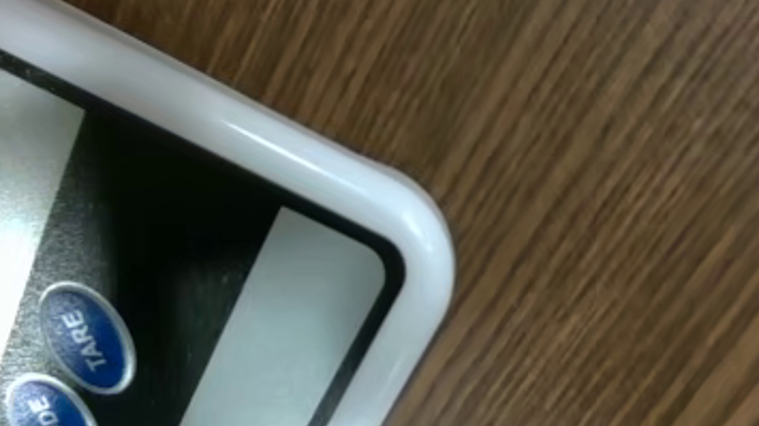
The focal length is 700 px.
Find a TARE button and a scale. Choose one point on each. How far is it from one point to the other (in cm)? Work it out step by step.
TARE button: pixel (84, 330), depth ≈ 8.3 cm
Scale: pixel (60, 270), depth ≈ 8.1 cm
Difference in the image plane ≈ 0.7 cm
Depth difference = 8.3 − 8.1 = 0.2 cm
Distance = √(difference in the image plane² + depth difference²) = √(0.7² + 0.2²) = 0.7 cm
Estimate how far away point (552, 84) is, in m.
0.088
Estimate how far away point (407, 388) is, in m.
0.101
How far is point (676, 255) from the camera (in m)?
0.091
